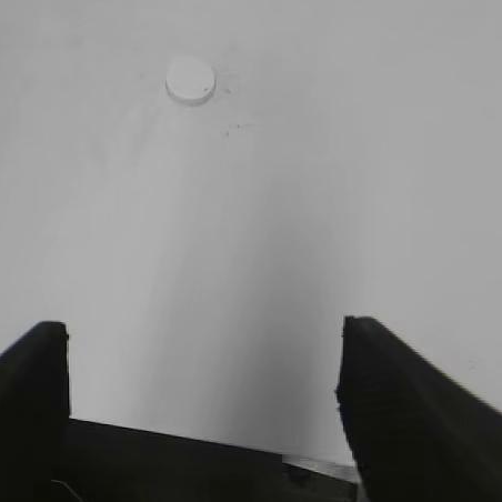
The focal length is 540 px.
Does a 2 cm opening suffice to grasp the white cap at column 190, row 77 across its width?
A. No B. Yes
A. No
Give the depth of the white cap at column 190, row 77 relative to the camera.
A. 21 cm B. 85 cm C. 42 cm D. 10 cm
C. 42 cm
